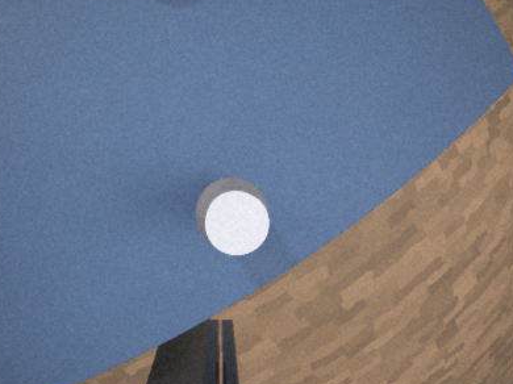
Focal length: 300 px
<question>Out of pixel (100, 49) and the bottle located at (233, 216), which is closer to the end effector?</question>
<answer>It's the bottle located at (233, 216) that's closer.</answer>
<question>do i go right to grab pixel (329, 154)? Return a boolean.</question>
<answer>True</answer>
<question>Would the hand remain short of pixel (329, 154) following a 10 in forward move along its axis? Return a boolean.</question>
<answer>False</answer>
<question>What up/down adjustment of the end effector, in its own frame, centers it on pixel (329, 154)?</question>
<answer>Moving 3.3 in up aligns it.</answer>
